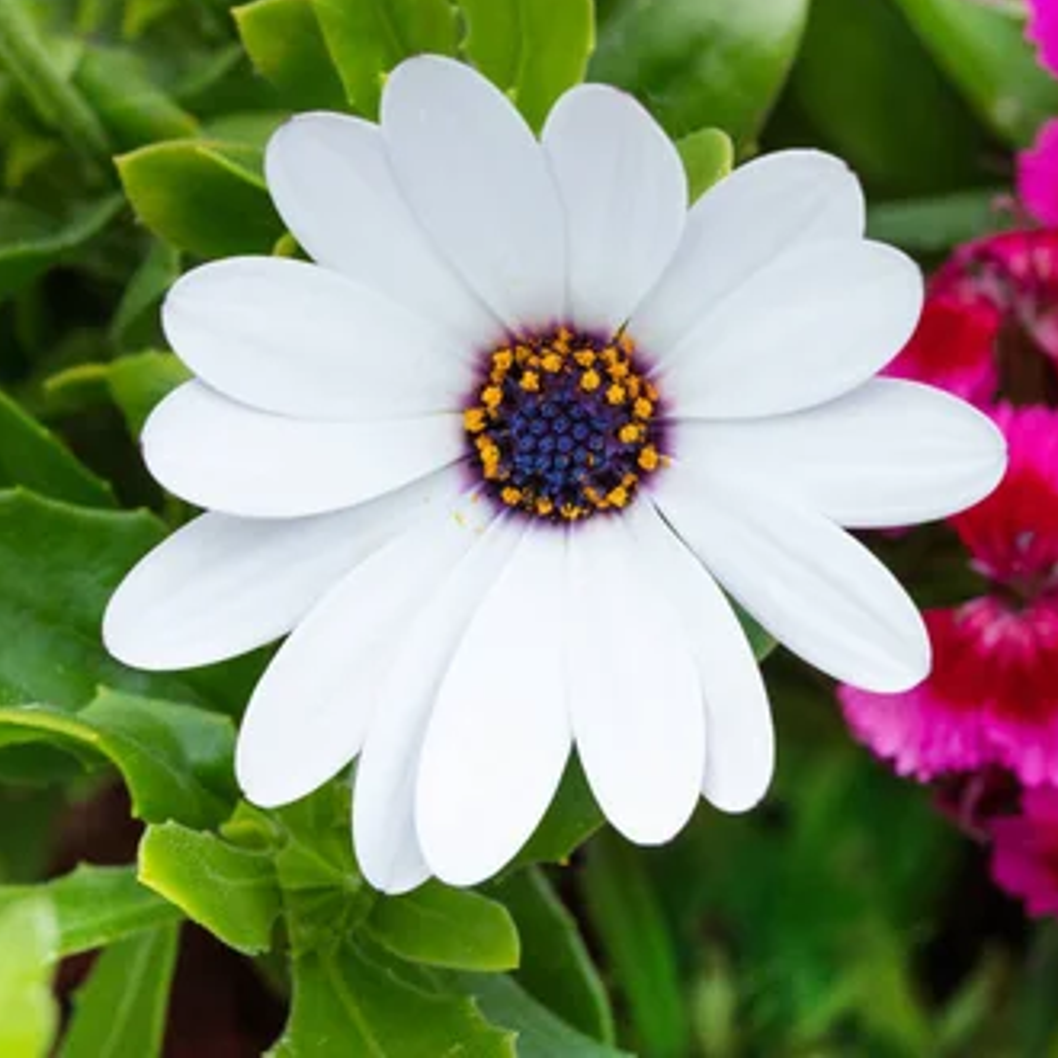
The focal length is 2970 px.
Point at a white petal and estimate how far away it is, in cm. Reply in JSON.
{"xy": [411, 713], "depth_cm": 18.1}
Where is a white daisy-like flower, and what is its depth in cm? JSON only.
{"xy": [537, 469], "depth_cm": 18.7}
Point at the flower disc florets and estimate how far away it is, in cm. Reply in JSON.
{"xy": [565, 424], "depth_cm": 18.7}
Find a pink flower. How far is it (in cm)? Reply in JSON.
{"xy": [1049, 620], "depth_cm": 21.3}
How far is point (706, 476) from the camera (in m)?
0.187
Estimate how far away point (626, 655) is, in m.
0.183
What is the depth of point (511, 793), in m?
0.179
